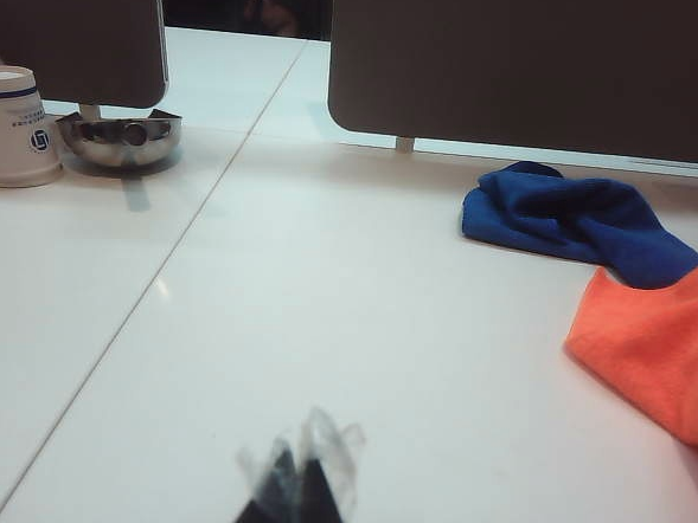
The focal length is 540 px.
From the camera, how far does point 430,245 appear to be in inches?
18.87

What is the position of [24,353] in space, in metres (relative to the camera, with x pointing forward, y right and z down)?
(0.322, -0.193, 0.055)

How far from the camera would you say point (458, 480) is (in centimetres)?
26.9

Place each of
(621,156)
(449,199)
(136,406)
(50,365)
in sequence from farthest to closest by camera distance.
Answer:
1. (621,156)
2. (449,199)
3. (50,365)
4. (136,406)

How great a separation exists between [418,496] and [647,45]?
57.8cm

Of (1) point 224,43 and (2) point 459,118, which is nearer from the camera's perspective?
(2) point 459,118

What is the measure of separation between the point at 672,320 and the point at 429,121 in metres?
0.40

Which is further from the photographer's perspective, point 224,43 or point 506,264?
point 224,43

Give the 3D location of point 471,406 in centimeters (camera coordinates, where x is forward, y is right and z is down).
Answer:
(31.3, 7.1, 8.4)

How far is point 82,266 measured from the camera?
1.326 ft

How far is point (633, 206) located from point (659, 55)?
0.24 m

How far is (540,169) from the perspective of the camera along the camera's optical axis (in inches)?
23.28

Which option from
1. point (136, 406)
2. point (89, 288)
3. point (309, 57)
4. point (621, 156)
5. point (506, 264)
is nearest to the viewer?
point (136, 406)

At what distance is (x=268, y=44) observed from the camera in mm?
1231

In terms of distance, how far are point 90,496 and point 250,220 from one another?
0.29m

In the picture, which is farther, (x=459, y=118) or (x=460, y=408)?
(x=459, y=118)

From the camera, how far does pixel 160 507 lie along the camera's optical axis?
0.802 feet

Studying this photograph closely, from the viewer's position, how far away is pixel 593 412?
0.32 meters

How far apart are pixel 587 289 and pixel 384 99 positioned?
342mm

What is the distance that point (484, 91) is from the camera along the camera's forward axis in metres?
0.64

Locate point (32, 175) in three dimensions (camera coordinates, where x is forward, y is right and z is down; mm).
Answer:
(510, -298, -81)

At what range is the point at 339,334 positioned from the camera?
360mm

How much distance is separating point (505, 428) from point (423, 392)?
4.9cm
